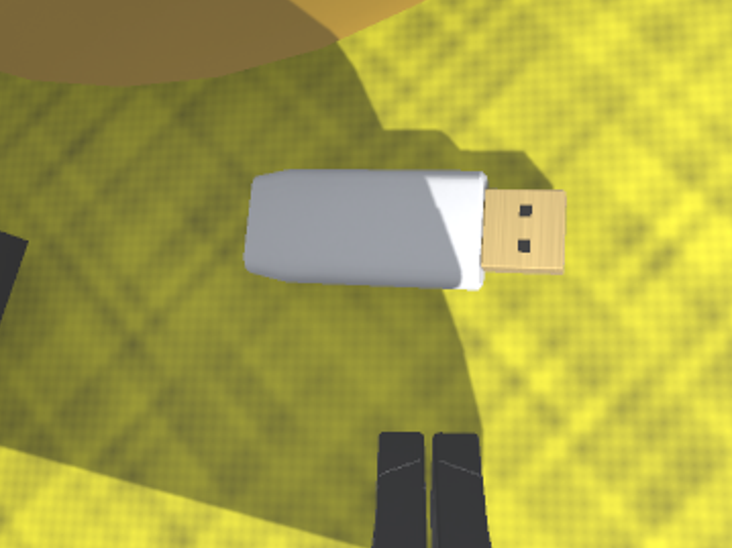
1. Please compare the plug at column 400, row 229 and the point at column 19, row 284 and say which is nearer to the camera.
the plug at column 400, row 229
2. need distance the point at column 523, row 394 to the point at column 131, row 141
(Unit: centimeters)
8.0 centimeters
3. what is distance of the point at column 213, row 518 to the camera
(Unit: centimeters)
14.1 centimeters
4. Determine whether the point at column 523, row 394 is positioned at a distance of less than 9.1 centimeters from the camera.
no
